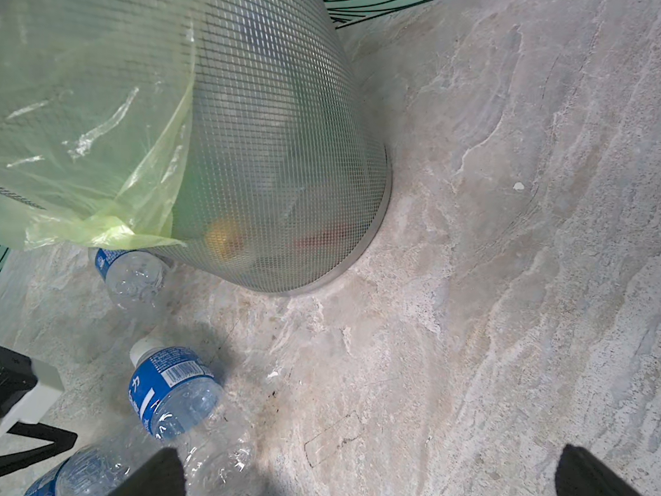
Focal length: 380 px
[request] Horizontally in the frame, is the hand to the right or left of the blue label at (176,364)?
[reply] right
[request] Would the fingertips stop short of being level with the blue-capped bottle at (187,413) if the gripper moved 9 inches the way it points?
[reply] no
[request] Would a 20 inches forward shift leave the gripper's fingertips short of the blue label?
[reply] no
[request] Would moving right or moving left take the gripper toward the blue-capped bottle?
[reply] left
